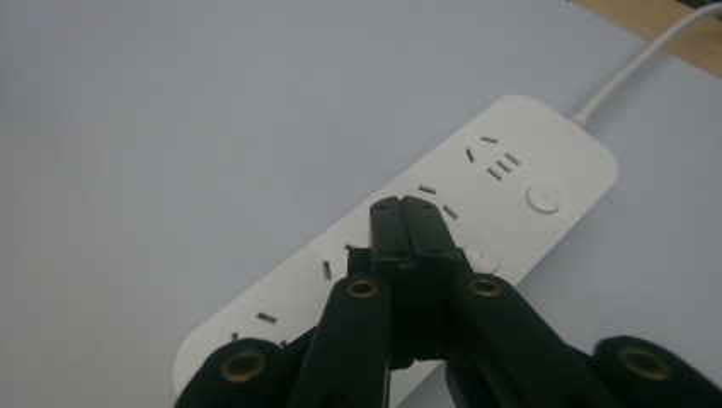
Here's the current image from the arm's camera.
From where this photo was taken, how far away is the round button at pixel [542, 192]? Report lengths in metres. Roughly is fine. about 0.16 metres
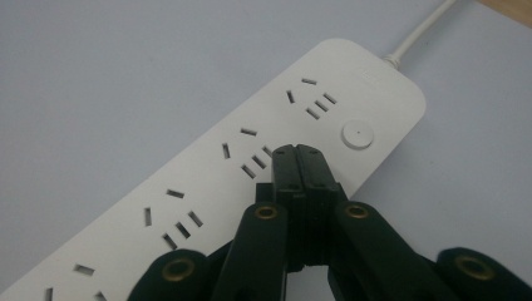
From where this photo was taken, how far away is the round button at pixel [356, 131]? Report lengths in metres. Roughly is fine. about 0.13 metres
